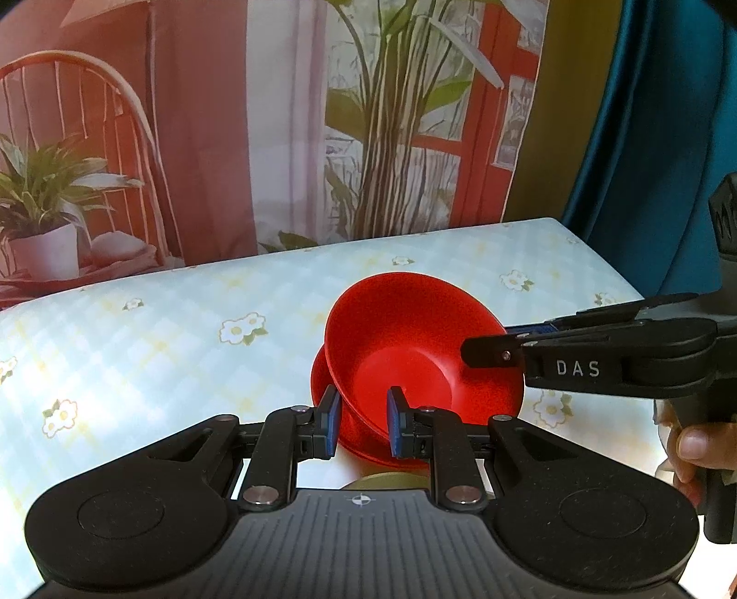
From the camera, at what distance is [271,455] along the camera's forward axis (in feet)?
0.247

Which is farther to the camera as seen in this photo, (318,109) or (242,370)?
(318,109)

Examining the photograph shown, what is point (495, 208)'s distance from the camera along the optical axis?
1.685ft

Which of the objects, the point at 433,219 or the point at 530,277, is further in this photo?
the point at 433,219

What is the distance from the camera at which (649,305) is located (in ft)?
0.479

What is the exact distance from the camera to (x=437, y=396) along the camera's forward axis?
210mm

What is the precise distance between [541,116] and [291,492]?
0.580 meters

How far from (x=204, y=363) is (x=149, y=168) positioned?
0.259 meters

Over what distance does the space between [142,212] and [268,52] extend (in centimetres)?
25.5

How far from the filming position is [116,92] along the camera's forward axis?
0.830 ft

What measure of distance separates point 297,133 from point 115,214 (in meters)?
0.263

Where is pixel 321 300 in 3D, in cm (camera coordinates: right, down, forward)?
(-4.0, -1.1, 34.2)

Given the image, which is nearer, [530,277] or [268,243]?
[530,277]

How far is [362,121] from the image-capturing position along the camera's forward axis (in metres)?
0.377

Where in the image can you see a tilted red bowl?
[414, 350]

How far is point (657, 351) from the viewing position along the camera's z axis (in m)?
0.087

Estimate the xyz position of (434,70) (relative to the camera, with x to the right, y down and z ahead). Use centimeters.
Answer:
(8.9, -29.6, 34.1)

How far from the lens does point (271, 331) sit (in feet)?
1.006
